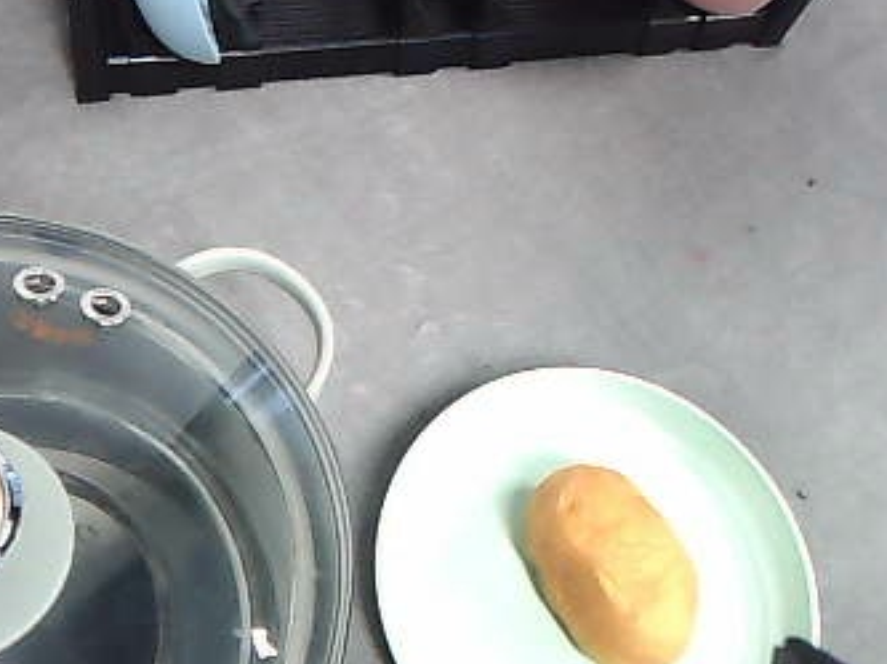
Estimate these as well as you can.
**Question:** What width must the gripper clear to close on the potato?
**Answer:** approximately 62 mm

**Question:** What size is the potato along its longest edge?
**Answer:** approximately 95 mm

